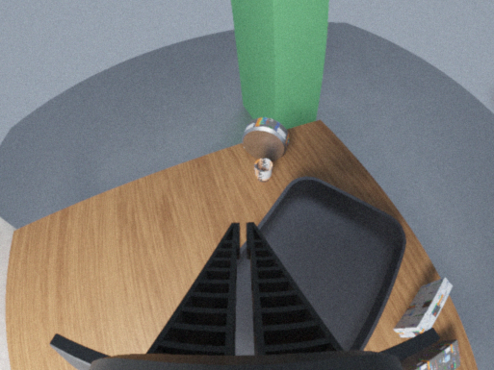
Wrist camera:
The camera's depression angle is 54°.
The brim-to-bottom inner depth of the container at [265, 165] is 1.0 inches.
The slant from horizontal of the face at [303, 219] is 0°.
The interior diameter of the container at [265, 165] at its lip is 1.0 inches.
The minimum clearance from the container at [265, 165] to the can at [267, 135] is 0.7 inches.
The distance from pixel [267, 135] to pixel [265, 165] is 2.3 inches.
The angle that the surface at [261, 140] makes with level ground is 90°.
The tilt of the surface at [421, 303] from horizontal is 90°.
